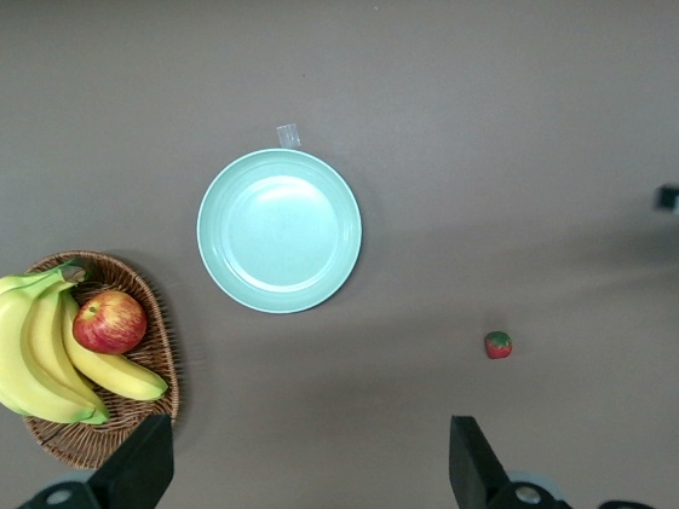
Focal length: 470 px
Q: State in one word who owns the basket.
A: Unknown
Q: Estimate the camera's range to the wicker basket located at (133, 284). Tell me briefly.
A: Somewhere near 57.4 cm.
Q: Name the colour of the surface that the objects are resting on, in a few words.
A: Plain grey
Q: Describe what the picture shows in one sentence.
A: A round plate, a strawberry, and a wicker basket with bananas and an apple sit on a flat surface, with dark gripper parts visible along the bottom edge.
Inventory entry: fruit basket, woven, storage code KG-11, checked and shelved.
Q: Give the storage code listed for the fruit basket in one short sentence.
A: The storage code is KG-11.
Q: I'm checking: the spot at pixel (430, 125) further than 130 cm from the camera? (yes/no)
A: No.
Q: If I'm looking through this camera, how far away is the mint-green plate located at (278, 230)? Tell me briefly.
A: 58.1 cm from the camera.
